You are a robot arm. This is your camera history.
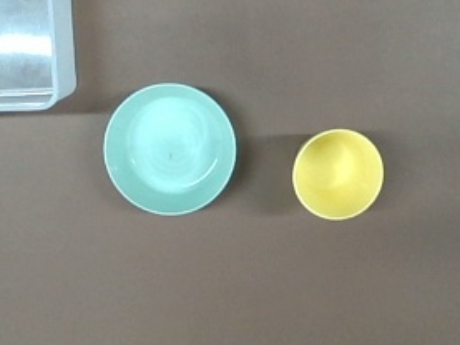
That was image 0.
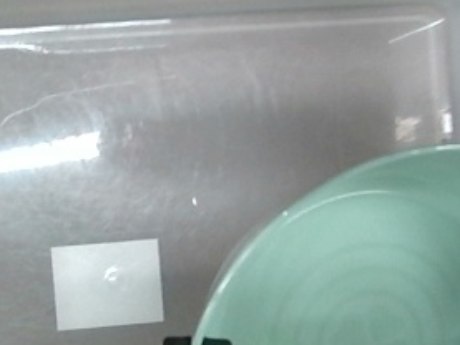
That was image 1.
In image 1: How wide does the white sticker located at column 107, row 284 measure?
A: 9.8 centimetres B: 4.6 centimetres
B

